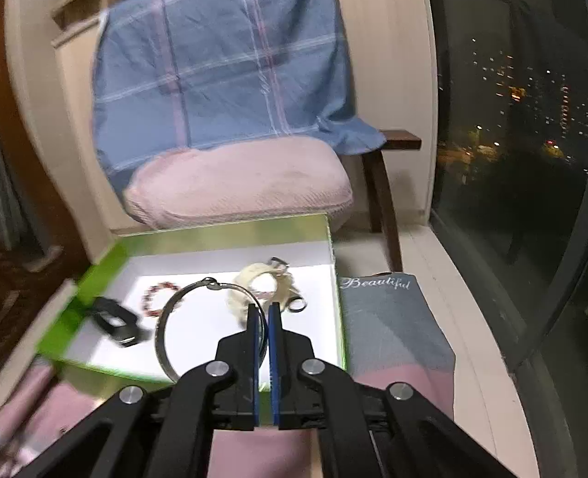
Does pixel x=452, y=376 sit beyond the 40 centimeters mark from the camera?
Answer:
no
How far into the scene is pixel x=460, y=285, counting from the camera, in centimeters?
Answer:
86.3 centimeters
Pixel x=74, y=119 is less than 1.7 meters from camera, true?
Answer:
yes
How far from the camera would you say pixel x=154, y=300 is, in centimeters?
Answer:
31.8 centimeters
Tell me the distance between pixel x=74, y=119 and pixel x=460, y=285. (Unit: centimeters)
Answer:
172.5 centimeters
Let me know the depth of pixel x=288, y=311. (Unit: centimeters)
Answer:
28.9 centimeters
